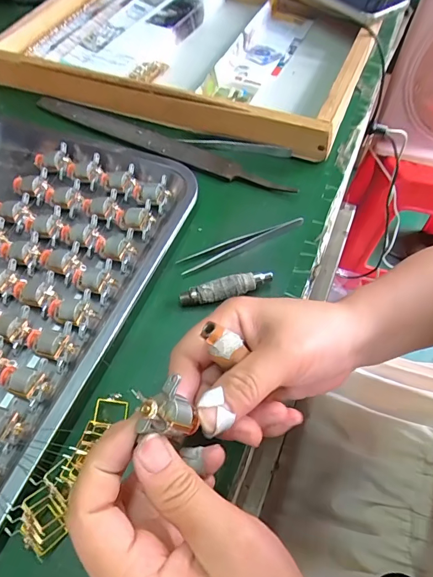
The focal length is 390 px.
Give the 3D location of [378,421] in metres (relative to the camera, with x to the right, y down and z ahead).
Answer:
(0.159, 0.131, 0.386)

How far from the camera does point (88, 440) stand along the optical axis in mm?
237

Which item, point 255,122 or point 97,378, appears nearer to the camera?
point 97,378

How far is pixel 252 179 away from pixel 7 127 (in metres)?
0.257

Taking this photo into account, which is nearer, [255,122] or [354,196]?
[255,122]

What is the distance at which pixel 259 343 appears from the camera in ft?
0.668

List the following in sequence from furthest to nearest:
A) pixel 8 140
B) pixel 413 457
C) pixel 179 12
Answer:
pixel 179 12
pixel 8 140
pixel 413 457

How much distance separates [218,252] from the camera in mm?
319

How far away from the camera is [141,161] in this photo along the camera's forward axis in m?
0.372

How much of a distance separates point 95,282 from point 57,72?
270 millimetres

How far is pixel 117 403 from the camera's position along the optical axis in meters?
0.257

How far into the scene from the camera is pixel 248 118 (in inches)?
14.68

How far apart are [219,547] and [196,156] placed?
1.086 feet

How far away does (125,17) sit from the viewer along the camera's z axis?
1.637 feet

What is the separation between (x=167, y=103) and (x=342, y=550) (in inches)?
17.84

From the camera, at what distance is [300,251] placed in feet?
1.063

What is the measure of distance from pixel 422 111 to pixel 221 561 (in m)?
0.858

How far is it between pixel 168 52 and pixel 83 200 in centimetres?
28.8

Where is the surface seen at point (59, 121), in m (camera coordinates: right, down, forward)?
(-0.172, -0.183, 0.431)

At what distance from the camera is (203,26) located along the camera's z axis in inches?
21.41

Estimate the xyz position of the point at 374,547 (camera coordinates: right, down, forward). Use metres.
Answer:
(0.131, 0.216, 0.327)

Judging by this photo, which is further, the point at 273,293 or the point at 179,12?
the point at 179,12

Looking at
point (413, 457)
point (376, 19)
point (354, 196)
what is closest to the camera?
point (413, 457)
